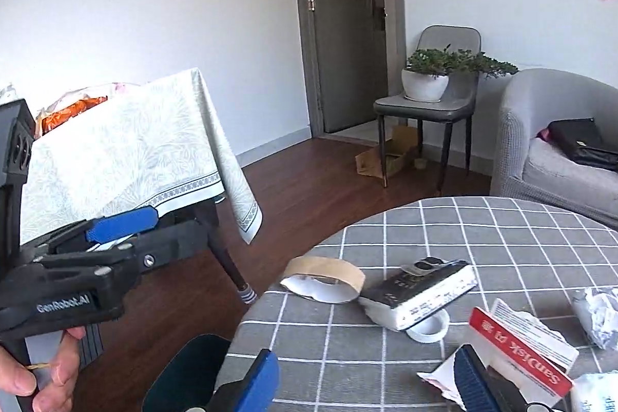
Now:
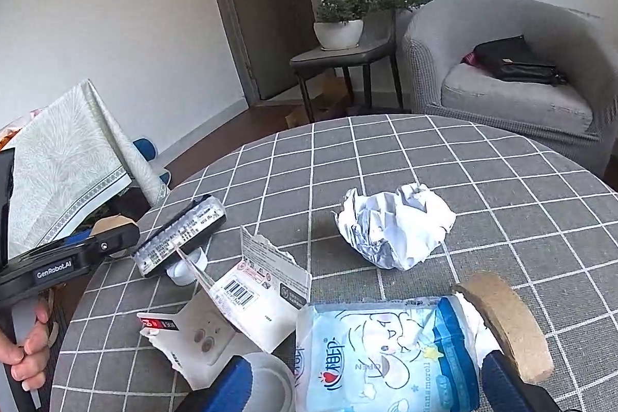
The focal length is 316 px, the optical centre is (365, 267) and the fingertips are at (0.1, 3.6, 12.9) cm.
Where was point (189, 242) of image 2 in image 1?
[445, 304]
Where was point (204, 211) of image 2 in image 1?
[464, 278]
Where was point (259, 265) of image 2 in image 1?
[516, 336]
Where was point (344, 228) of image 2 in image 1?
[582, 316]
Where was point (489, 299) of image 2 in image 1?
out of view
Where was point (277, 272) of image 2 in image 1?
[539, 345]
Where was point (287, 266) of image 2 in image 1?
[553, 341]
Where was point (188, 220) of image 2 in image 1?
[452, 284]
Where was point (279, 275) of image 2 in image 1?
[540, 348]
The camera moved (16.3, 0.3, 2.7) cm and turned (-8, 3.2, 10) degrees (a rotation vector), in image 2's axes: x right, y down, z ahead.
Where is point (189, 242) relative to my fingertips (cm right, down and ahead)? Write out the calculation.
Same point in image 1: (445, 304)
Lens distortion: too large to triangulate
Estimated depth ≈ 18.8 cm
Right of the camera ≈ -11.8 cm
Down from the camera ≈ -1.7 cm
Offset = (right, down, depth) - fingertips = (-11.8, -1.7, 18.8) - (0.1, 3.6, 12.9) = (-11.9, -5.3, 5.9) cm
Between the fingers? no
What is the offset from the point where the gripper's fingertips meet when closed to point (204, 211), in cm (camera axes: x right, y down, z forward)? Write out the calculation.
Same point in image 1: (464, 278)
Lens distortion: too large to triangulate
Estimated depth ≈ 18.9 cm
Right of the camera ≈ -10.8 cm
Down from the camera ≈ -3.7 cm
Offset = (right, down, depth) - fingertips = (-10.8, -3.7, 18.9) - (0.1, 3.6, 12.9) = (-10.9, -7.3, 6.0) cm
Between the fingers? no
